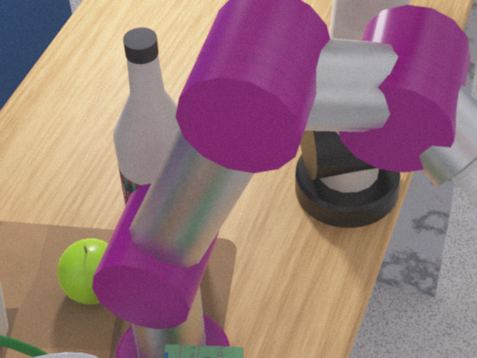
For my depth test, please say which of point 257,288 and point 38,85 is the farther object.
Point 38,85
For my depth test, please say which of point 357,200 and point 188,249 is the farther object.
Point 357,200
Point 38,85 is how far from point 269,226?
37.6 cm
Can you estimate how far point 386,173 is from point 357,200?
5.2 cm
